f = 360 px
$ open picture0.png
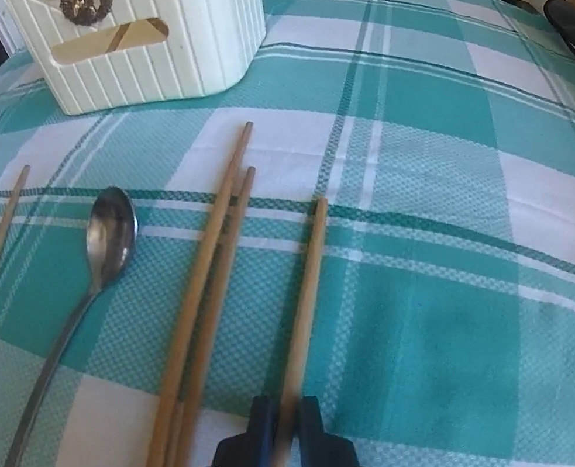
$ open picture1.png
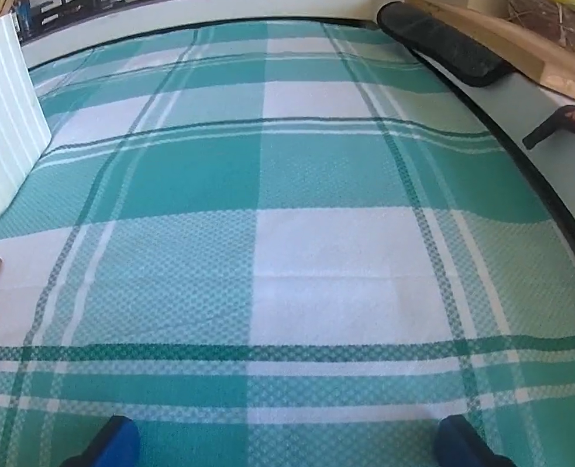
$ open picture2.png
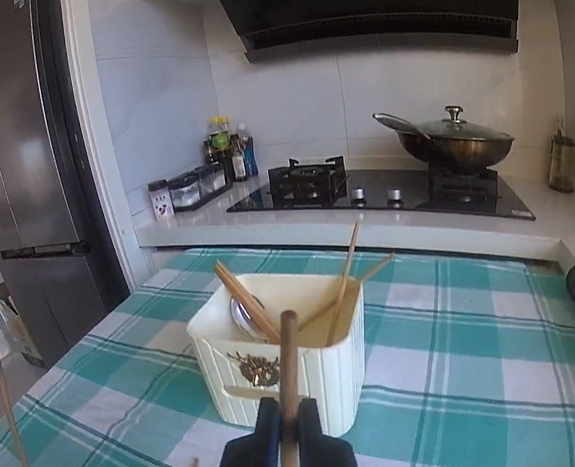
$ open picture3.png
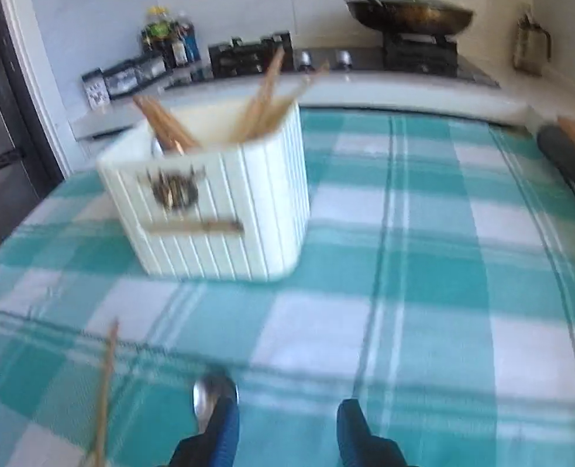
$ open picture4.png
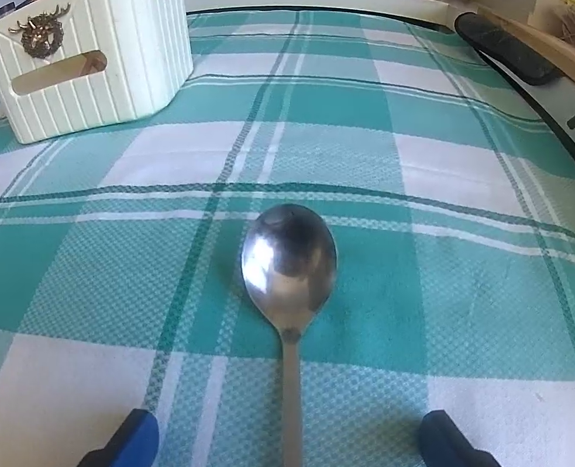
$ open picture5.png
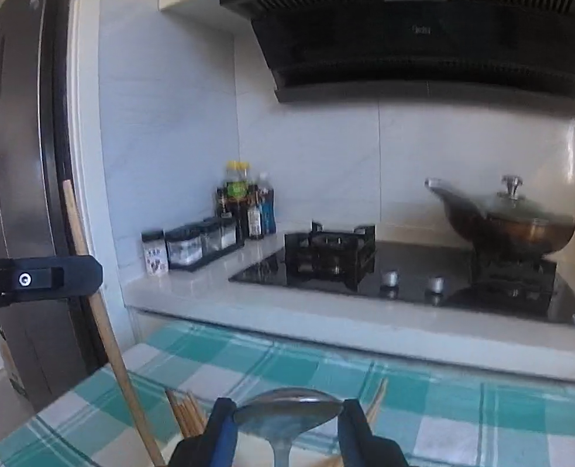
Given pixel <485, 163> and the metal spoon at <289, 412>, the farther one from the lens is pixel <485, 163>.
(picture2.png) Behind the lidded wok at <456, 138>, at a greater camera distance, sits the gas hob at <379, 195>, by 14.5 cm.
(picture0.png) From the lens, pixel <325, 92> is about 22.2 cm away.
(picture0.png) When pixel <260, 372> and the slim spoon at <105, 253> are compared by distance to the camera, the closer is pixel <260, 372>.
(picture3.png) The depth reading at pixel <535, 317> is 24.0 cm.
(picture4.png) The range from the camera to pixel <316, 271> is 12.9 cm.
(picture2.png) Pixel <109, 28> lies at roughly 79.1 cm from the camera.
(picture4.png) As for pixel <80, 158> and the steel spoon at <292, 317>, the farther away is pixel <80, 158>.
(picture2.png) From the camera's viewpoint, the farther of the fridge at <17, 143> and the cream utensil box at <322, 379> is the fridge.
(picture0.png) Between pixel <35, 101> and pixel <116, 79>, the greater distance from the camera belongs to pixel <35, 101>.
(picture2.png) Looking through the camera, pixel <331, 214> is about 79.3 cm away.
